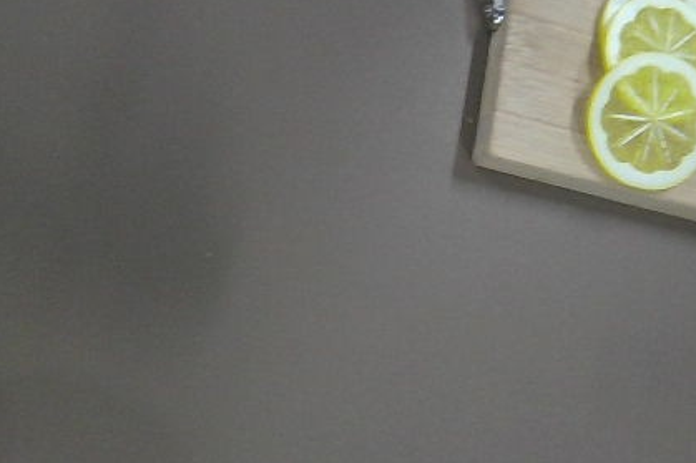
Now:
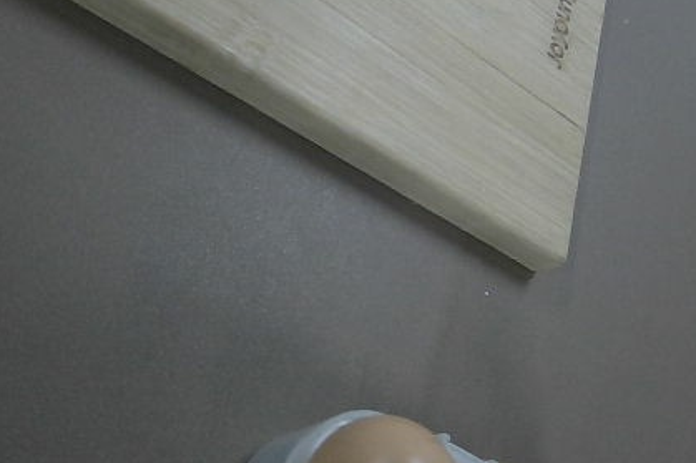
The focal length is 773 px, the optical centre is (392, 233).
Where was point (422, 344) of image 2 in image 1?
out of view
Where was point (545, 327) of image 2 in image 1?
out of view
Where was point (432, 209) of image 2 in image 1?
out of view
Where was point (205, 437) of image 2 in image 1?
out of view
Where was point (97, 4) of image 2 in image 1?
out of view
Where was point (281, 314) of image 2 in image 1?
out of view
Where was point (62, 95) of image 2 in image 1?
out of view
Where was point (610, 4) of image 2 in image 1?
out of view
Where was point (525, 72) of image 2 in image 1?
out of view
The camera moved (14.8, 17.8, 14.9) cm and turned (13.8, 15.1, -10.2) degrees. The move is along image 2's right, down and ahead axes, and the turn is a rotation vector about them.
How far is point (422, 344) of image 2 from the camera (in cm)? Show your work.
Same point in image 1: out of view, so can't triangulate
Estimated depth ≈ 26.7 cm
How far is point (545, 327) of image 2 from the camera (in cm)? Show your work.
Same point in image 1: out of view, so can't triangulate
Estimated depth ≈ 30.4 cm
